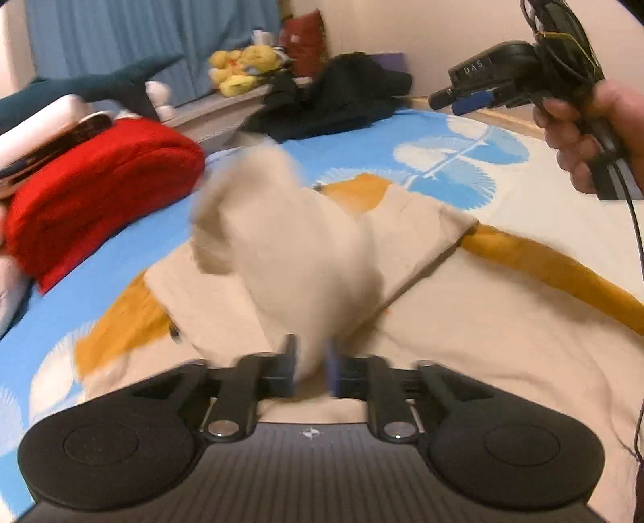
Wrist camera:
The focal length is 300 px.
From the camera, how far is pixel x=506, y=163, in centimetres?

56.5 centimetres

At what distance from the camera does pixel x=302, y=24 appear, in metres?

1.173 metres

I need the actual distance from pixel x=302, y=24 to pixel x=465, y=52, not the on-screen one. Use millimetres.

829 millimetres

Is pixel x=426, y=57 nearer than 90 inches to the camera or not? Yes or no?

yes

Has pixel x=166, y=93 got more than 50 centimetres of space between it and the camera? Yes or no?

yes

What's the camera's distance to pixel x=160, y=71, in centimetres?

64.9 centimetres

